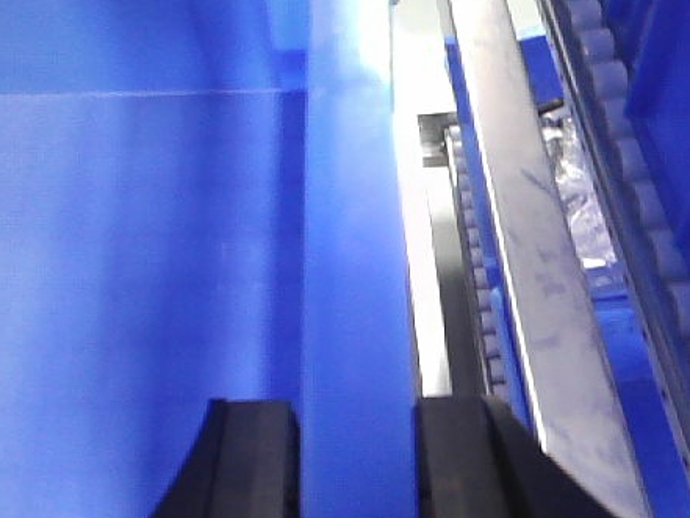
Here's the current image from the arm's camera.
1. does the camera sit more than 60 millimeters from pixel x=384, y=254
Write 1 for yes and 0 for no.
1
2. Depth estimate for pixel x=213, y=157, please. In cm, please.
29.1 centimeters
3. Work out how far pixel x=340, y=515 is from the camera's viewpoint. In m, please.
0.094 meters
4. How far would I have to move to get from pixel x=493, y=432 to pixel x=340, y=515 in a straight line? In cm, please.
2.2 centimeters
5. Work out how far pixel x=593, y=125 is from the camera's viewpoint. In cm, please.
48.5 centimeters
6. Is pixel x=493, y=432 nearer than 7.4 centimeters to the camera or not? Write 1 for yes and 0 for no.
0
